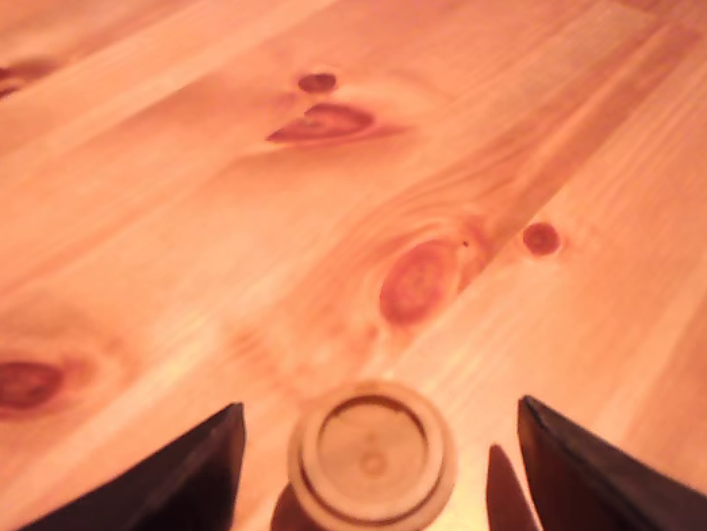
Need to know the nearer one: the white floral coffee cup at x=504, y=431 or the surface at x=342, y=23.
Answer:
Not in the image
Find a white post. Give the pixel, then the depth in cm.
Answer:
White post not visible
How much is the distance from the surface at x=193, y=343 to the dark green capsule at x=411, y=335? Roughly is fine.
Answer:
Not in this picture
Check if the pine bench at x=188, y=197 is closer to camera than the surface at x=157, y=496. Return a boolean.
Answer:
False
dark knot visible? Return a boolean.
Answer:
True
